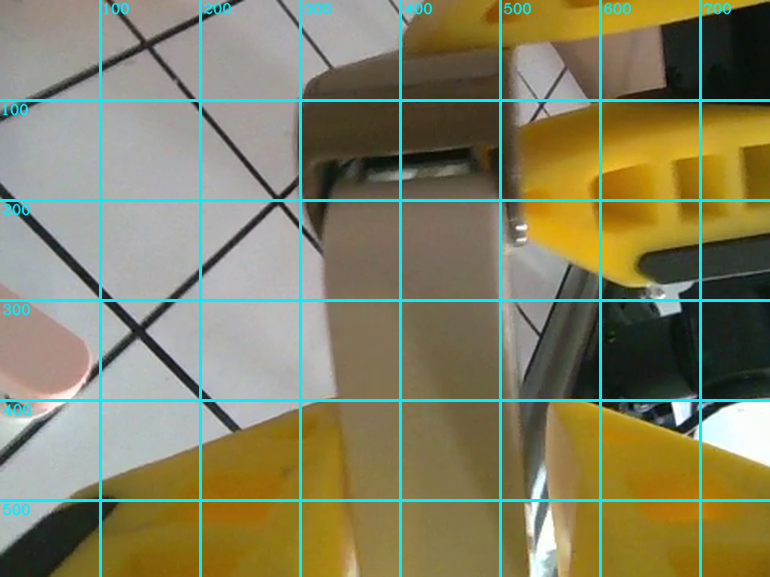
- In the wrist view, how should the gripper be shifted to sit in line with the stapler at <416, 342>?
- Left: 0.4 cm / up: 2.6 cm.
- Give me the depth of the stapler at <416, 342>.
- 7.2 cm.
